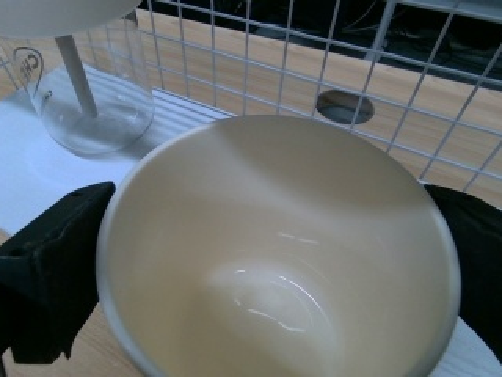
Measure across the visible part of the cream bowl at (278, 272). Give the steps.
Physical span ≈ 7.9 cm
Edges: (99, 246), (452, 246)
Span in pixels = 452 − 99 = 353 px
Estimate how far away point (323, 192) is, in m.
0.11
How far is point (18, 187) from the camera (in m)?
0.21
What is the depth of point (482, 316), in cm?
7.3
